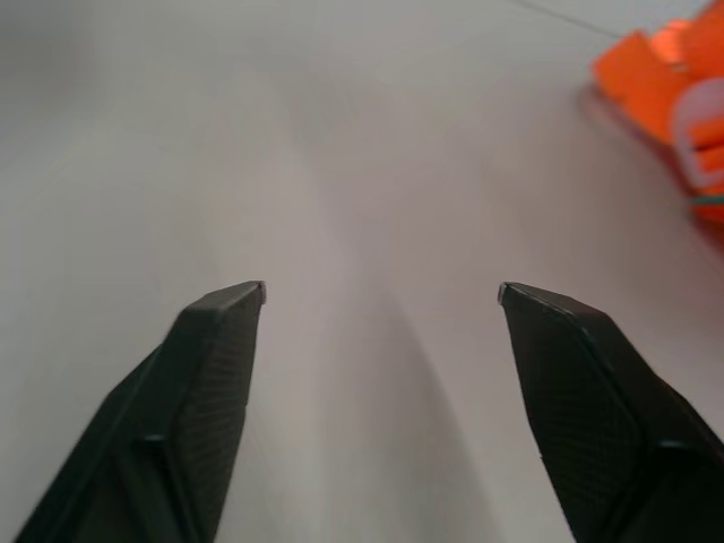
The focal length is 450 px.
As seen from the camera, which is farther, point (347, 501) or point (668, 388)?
point (347, 501)

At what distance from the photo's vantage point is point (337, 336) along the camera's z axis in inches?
5.47

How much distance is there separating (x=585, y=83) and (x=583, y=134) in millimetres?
52

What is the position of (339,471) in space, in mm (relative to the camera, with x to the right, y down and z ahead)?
(-4, 52, 116)

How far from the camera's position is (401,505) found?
11.1 cm

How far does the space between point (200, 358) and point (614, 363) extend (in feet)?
0.193

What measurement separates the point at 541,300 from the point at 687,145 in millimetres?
174

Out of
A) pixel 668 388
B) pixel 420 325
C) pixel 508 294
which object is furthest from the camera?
pixel 420 325

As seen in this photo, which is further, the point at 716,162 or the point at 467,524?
the point at 716,162

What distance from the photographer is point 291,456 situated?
117 mm

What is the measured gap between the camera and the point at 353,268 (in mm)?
155

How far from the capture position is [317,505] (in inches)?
4.35

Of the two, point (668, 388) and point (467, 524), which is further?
point (467, 524)

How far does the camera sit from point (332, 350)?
13.6cm

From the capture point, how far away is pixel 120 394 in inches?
2.39

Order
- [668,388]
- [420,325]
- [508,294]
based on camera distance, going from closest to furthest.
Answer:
[668,388] → [508,294] → [420,325]

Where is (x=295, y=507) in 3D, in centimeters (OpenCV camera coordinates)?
(-1.5, 5.8, 11.0)

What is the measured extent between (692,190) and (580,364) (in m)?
0.185

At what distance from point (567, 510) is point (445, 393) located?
0.191 ft

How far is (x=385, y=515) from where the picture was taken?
10.9cm

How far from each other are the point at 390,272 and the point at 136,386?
104mm

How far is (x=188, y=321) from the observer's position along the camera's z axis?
0.233 ft

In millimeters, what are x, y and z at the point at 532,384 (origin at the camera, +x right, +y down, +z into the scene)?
(33, 21, 84)
